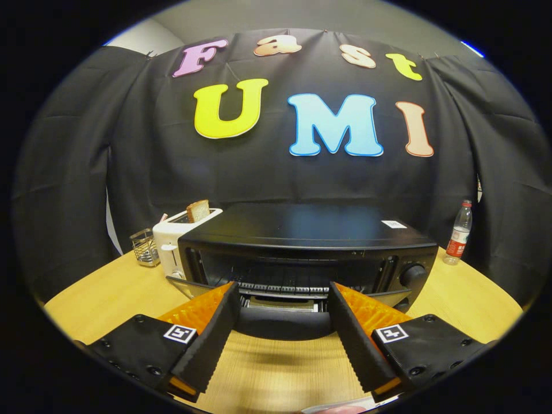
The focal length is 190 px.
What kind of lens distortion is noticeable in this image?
Fisheye, with dark rounded edges

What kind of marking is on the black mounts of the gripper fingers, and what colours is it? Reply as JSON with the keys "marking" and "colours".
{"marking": "square fiducial tag", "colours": ["black", "white"]}

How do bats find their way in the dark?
Many bats make high-pitched sounds and listen for the echoes.

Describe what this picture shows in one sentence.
A two-fingered gripper faces a black toaster oven on a wooden table, with a white toaster and a bottle nearby and colourful letters on a black curtain behind.

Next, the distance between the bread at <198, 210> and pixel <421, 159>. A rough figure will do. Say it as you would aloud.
eighty-four centimetres

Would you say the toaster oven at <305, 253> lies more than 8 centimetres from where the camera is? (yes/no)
yes

